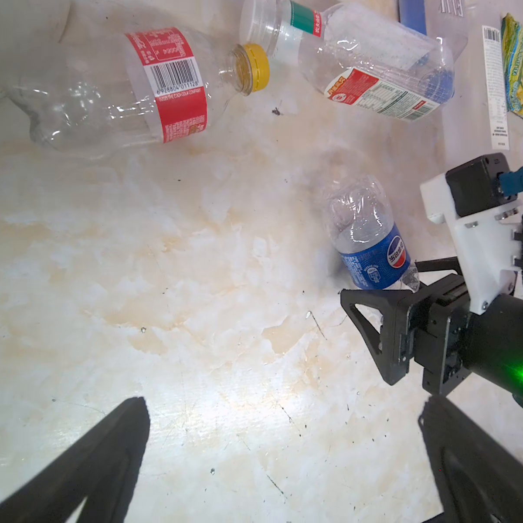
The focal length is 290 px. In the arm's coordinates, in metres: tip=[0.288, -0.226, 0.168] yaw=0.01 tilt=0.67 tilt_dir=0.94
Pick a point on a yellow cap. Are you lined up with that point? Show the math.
Yellow cap: at (258, 68)
Where the gripper would land, going straight down: (194, 327)
Gap right in the picture ≈ 0.035 m
Gap up in the picture ≈ 0.184 m
Picture right, in the arm's axes = (cos(yaw), sin(yaw)) = (cos(0.01), sin(0.01)) = (1.000, 0.010)
Picture up, in the arm's axes = (-sin(yaw), cos(yaw)) = (-0.010, 1.000)
Move = gap right * picture right + gap up * picture up = 0.035 * (1.000, 0.010) + 0.184 * (-0.010, 1.000) = (0.033, 0.184) m
New position = tip + move = (0.288, -0.226) + (0.033, 0.184) = (0.321, -0.042) m
Distance to move = sqrt(0.033^2 + 0.184^2) = 0.187 m
Lined up (within 0.02 m)? 0.187 >= 0.02, so no
